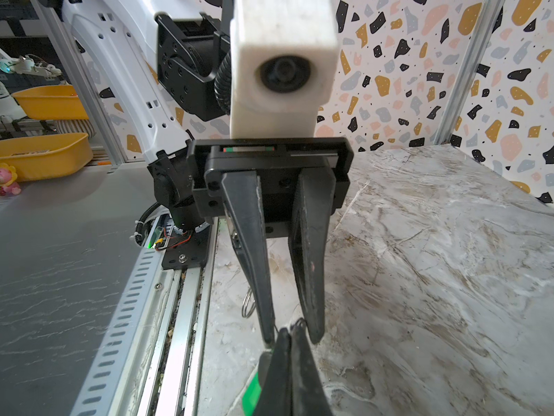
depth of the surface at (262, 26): 0.070 m
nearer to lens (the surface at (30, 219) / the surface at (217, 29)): the surface at (217, 29)
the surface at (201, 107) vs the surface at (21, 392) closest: the surface at (201, 107)
